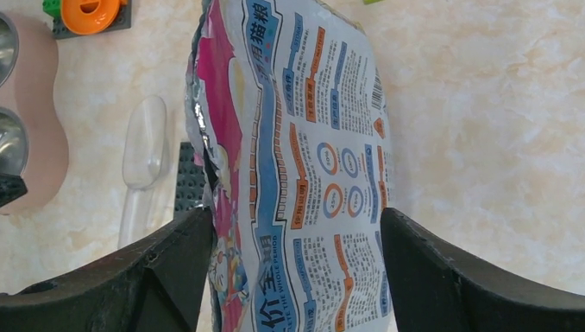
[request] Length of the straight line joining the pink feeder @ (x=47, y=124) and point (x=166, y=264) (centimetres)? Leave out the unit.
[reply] 55.0
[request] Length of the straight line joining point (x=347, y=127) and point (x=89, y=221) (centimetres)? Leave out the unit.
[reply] 41.2
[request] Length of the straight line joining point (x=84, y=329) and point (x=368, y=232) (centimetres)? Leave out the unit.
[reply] 26.2
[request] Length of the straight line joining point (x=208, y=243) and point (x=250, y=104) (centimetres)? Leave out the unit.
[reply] 8.4
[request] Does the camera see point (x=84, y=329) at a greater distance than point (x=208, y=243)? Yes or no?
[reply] no
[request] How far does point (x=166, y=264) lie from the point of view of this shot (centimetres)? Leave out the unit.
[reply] 9.7
